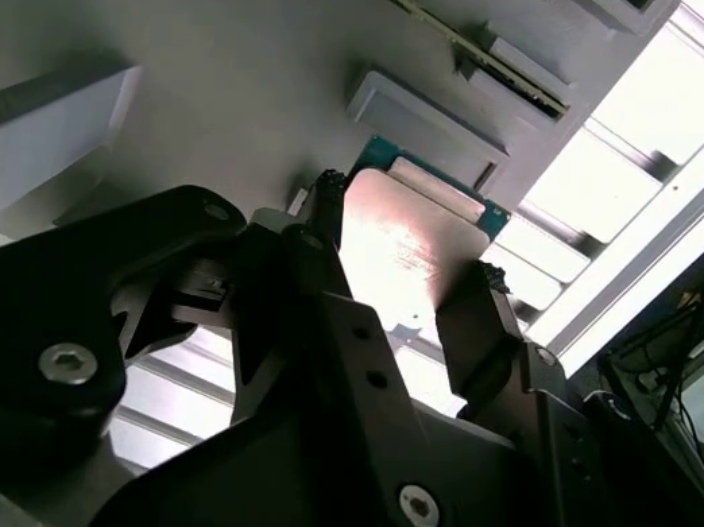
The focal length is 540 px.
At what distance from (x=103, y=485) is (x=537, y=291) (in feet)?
0.66

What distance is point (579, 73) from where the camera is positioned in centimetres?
17.9

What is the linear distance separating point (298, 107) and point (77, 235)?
119 mm

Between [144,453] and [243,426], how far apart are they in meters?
0.26

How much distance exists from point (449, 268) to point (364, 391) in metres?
0.08

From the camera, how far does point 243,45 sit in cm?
18.1

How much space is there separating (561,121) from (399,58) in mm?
61

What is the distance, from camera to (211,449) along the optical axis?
0.220ft

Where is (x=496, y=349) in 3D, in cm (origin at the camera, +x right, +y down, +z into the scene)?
(3.5, 2.1, 12.6)

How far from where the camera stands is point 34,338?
66 millimetres

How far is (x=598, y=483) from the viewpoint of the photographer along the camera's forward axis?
0.264ft

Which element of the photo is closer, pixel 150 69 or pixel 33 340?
pixel 33 340

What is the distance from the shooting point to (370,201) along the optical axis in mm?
139

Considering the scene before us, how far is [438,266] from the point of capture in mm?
149

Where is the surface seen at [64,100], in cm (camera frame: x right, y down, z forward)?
(-7.8, -4.4, 14.8)

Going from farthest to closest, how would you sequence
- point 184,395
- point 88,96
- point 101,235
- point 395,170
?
point 184,395
point 88,96
point 395,170
point 101,235

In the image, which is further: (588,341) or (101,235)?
(588,341)

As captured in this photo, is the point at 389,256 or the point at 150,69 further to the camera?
the point at 150,69

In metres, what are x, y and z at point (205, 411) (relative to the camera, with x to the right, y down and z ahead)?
(-0.076, 0.077, 0.276)

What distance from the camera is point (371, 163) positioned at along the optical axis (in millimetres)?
137

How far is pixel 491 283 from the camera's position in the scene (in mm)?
141

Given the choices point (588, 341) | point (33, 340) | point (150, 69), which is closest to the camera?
point (33, 340)
